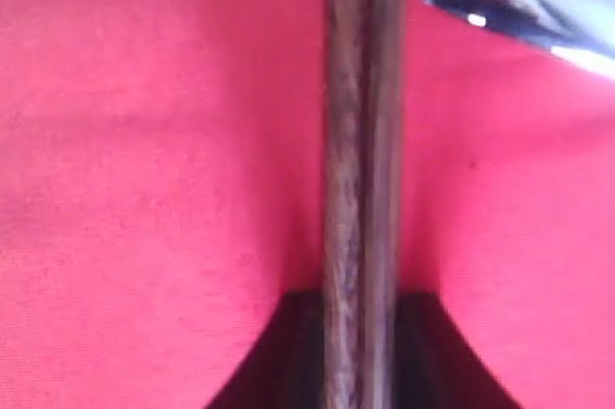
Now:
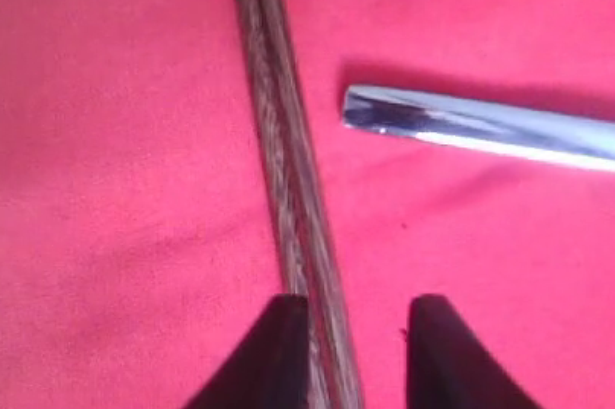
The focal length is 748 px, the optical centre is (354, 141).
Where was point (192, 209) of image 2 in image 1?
[173, 78]
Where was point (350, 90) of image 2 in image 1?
out of view
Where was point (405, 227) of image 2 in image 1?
[477, 167]
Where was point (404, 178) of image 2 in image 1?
[492, 97]
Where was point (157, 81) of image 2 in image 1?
out of view
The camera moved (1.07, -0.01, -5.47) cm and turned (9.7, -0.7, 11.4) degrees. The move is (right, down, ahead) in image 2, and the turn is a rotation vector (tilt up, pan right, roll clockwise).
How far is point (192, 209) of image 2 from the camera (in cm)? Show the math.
In image 1: (173, 78)
Lens distortion: small
Without the rotation = (173, 78) rotated by (-9.7, 0.7, -11.4) degrees = (186, 240)
Disparity in y = 240 − 209 = 31 px
Pixels from centre = 240 − 141 = 99 px
Depth = (focal length × move down − pixels from centre × move ahead) ÷ disparity = (748 × (-0.01) − 99 × (-5.47)) ÷ 31 = (-7.48 − (-541.53)) ÷ 31 = 534.05 ÷ 31 = 17.2 cm
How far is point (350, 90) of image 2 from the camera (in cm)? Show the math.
In image 1: out of view, so can't triangulate
Depth by eye ≈ 16.1 cm
